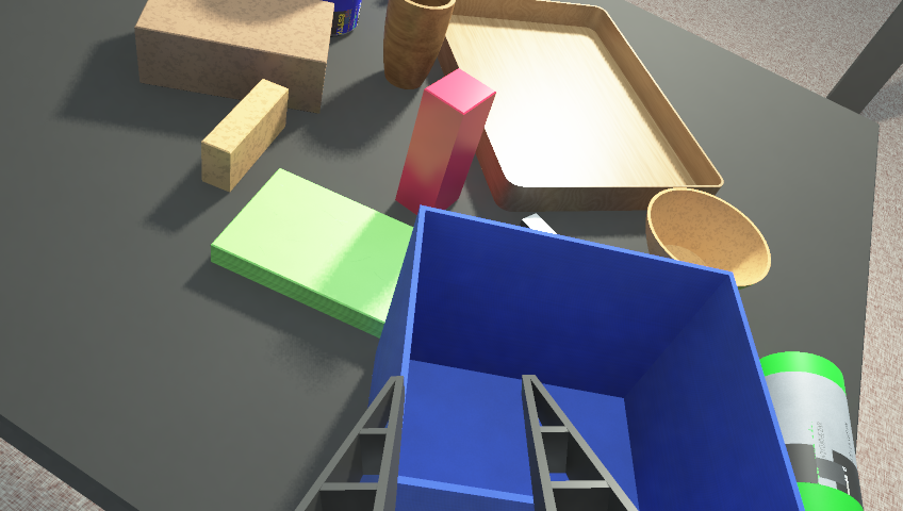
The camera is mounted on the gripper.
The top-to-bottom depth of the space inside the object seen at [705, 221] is 3.7 centimetres.
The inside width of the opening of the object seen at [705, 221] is 8.6 centimetres.
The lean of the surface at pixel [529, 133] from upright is 90 degrees.
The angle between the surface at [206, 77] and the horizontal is 90 degrees.
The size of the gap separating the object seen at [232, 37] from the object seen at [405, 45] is 4.1 centimetres.
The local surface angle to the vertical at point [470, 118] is 0 degrees.
